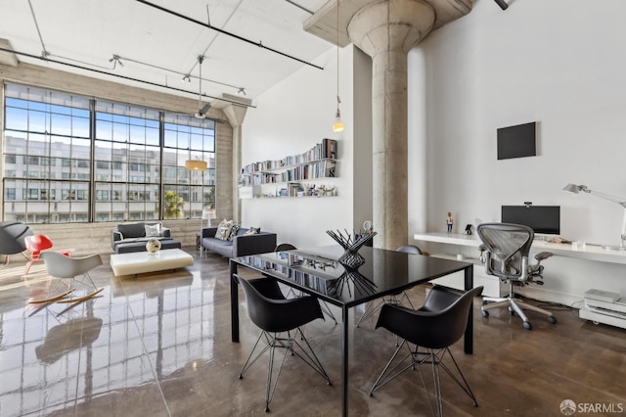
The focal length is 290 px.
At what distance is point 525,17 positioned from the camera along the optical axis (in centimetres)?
400

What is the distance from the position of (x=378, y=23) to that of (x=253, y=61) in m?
2.94

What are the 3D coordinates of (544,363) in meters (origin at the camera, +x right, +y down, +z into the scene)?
(1.87, 1.26, 2.39)

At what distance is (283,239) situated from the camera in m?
7.31

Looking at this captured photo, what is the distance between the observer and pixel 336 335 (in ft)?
9.50

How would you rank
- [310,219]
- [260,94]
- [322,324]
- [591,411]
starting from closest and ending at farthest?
[591,411] → [322,324] → [310,219] → [260,94]

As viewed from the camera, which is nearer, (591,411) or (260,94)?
(591,411)

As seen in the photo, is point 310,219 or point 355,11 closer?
point 355,11

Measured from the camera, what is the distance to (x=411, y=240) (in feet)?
17.4

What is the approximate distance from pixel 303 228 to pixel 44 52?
6375mm

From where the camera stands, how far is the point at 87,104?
7289mm

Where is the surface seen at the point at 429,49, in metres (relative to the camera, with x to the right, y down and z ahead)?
(2.01, -2.74, 5.08)

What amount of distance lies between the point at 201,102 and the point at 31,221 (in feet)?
16.7

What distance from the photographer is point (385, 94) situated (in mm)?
4754

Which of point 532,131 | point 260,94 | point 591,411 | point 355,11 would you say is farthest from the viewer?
point 260,94

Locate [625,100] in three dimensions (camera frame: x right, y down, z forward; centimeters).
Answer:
(349, -121, 329)

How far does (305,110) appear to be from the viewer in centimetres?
661

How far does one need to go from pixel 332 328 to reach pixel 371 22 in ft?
14.8

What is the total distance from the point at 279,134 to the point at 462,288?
5.35m

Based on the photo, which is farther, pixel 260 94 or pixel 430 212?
pixel 260 94

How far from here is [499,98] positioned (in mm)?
4270

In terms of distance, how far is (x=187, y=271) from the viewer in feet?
18.2

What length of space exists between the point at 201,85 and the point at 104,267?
4.83 m
